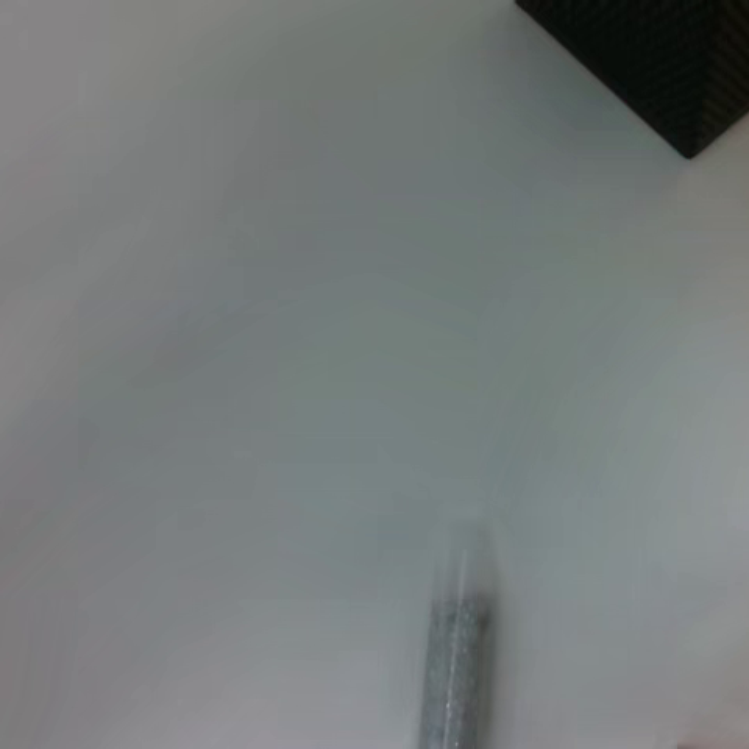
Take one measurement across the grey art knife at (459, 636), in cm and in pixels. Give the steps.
Actual span ≈ 1.6 cm
Edges: (428, 634), (494, 640)
Span in pixels = √((494 - 428)² + (640 - 634)²) = 66 px
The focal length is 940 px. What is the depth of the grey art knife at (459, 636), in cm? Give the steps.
Depth = focal length × actual span / span in pixels = 940 × 1.6 / 66 = 22.8 cm
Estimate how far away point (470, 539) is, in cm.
22.7
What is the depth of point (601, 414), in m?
0.232
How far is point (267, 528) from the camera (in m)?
0.233
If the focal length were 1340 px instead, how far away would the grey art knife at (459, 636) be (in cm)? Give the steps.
Depth = focal length × actual span / span in pixels = 1340 × 1.6 / 66 = 32.5 cm
